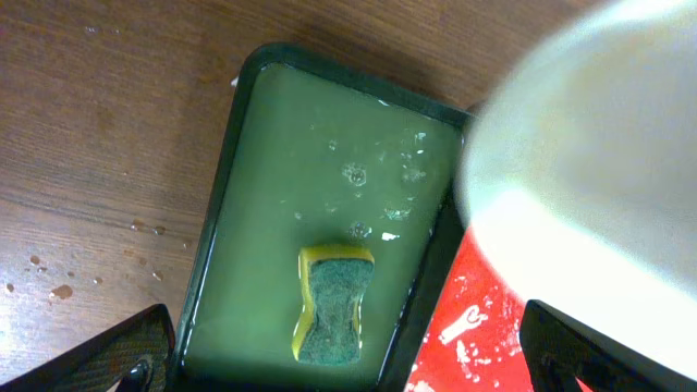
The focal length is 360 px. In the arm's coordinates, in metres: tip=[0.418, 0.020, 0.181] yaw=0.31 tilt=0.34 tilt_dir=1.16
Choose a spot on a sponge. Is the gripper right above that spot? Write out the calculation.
Sponge: at (334, 266)
Going straight down, the gripper lands at: (293, 192)
Error right in the picture ≈ 0.028 m
Error up in the picture ≈ -0.053 m
Picture right, in the arm's axes = (cos(yaw), sin(yaw)) = (cos(0.31), sin(0.31)) = (0.952, 0.305)
Picture up, in the arm's axes = (-sin(yaw), cos(yaw)) = (-0.305, 0.952)
Move = error right * picture right + error up * picture up = 0.028 * (0.952, 0.305) + (-0.053) * (-0.305, 0.952) = (0.043, -0.042) m
Goal = tip + move = (0.418, 0.020) + (0.043, -0.042) = (0.461, -0.022) m
Distance to move = sqrt(0.043^2 + (-0.042)^2) = 0.060 m
Lined up (within 0.02 m)? 0.060 >= 0.02, so no
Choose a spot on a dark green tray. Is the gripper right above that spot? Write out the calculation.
Dark green tray: at (284, 53)
Going straight down, the gripper lands at: (293, 192)
Error right in the picture ≈ -0.006 m
Error up in the picture ≈ 0.097 m
Picture right, in the arm's axes = (cos(yaw), sin(yaw)) = (cos(0.31), sin(0.31)) = (0.952, 0.305)
Picture up, in the arm's axes = (-sin(yaw), cos(yaw)) = (-0.305, 0.952)
Move = error right * picture right + error up * picture up = -0.006 * (0.952, 0.305) + 0.097 * (-0.305, 0.952) = (-0.035, 0.091) m
Goal = tip + move = (0.418, 0.020) + (-0.035, 0.091) = (0.383, 0.111) m
Distance to move = sqrt((-0.035)^2 + 0.091^2) = 0.097 m
Lined up (within 0.02 m)? 0.097 >= 0.02, so no
